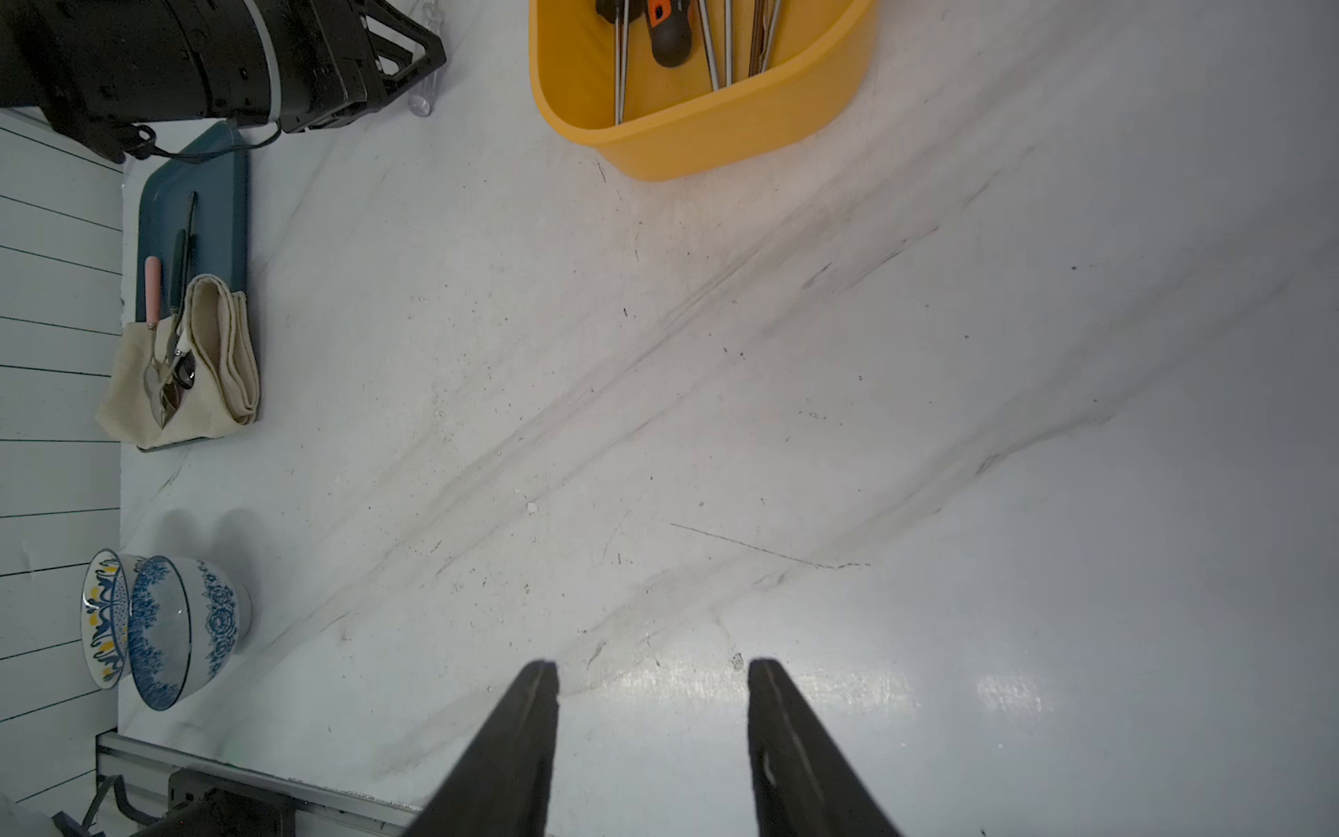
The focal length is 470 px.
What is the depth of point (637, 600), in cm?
26.1
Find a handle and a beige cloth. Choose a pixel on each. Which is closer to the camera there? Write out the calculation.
Handle: pixel (150, 263), depth ≈ 55.7 cm
Beige cloth: pixel (220, 402), depth ≈ 43.1 cm
Compare the depths: 43.1 < 55.7
Closer to the camera: beige cloth
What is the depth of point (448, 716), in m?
0.318
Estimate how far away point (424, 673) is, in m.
0.331
